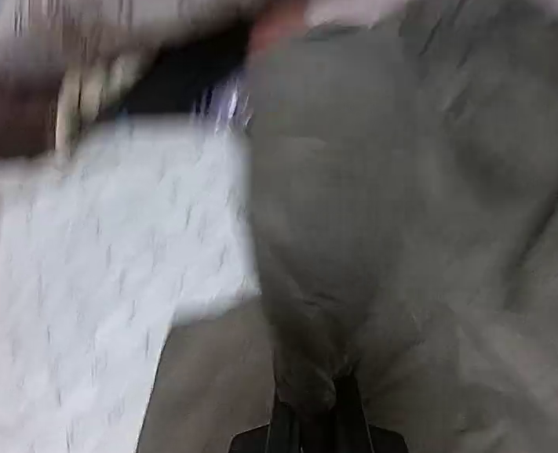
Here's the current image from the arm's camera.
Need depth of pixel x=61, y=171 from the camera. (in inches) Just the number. 27.0
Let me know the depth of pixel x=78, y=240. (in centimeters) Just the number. 58.3
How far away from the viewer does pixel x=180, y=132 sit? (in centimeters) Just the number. 64.2
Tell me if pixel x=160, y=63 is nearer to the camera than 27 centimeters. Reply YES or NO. NO
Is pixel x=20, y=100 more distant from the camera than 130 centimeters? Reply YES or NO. NO
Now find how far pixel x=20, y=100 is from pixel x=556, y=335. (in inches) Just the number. 28.8
